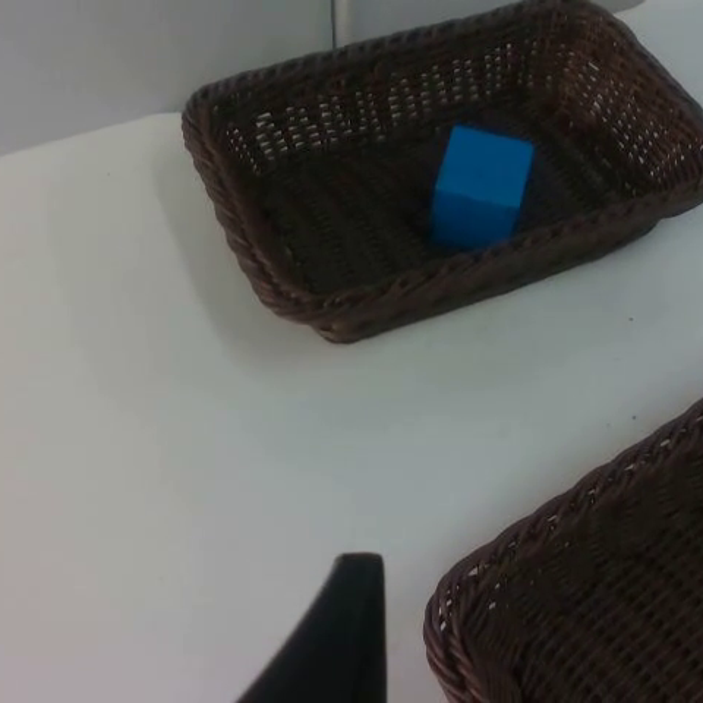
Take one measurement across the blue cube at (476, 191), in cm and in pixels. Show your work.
Real size ≈ 4.9 cm
Opposite edges: (436, 181), (520, 202)
Size in the image = √((520 − 436)² + (202 − 181)²) = 87 px
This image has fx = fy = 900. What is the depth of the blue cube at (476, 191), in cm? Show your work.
Depth = focal length × real size ÷ size in the image = 900 × 4.9 ÷ 87 = 50.7 cm
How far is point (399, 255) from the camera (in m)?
0.547
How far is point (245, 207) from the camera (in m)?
0.496
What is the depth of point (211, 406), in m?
0.503
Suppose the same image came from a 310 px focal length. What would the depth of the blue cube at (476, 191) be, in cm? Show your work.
Depth = focal length × real size ÷ size in the image = 310 × 4.9 ÷ 87 = 17.5 cm
